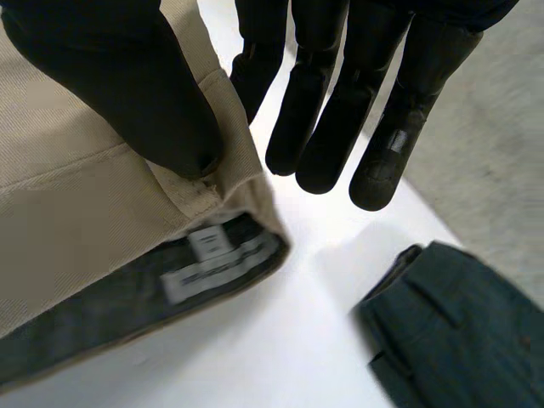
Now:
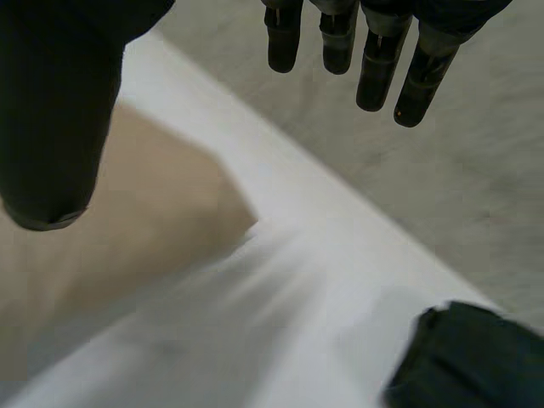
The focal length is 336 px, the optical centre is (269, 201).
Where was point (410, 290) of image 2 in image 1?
[398, 228]
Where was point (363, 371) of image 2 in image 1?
[340, 286]
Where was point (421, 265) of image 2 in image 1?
[413, 209]
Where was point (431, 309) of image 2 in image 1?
[413, 246]
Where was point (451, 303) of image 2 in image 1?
[433, 242]
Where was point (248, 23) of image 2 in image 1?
out of view
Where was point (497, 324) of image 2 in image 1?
[475, 266]
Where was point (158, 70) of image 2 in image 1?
out of view
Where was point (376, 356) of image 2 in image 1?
[354, 276]
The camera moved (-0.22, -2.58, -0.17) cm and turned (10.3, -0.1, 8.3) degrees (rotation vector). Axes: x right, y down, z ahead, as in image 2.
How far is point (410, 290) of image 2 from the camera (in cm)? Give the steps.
Match in image 1: (398, 228)
Lens distortion: small
With the camera's turn undone = (398, 228) rotated by (-10.3, 0.1, -8.3) degrees = (409, 270)
Shift in y = 270 - 290 = -20 px
Pixels from centre = 270 - 201 = 69 px
Depth = (focal length × move down - pixels from centre × move ahead) / shift = (336 × (-2.58) - 69 × (-0.17)) / (-20) = (-866.88 - (-11.73)) / (-20) = -855.15 / (-20) = 42.8 cm
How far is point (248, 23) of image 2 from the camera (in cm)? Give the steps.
Match in image 1: out of view, so can't triangulate
Depth ≈ 67.5 cm
